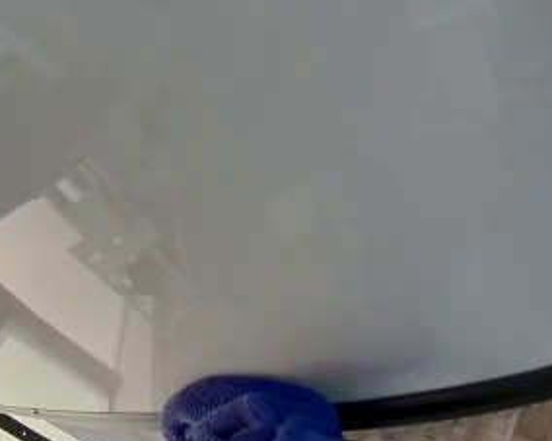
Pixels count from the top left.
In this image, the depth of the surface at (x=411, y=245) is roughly 7.1 centimetres.
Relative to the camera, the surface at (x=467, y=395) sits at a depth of 7.5 centimetres.
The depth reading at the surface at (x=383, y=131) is 6.4 centimetres.
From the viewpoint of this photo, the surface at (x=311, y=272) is 8.3 centimetres away.
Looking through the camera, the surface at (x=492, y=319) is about 6.8 centimetres away.
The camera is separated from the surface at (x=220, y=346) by 9.9 centimetres.
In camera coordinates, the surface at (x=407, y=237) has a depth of 7.1 centimetres.
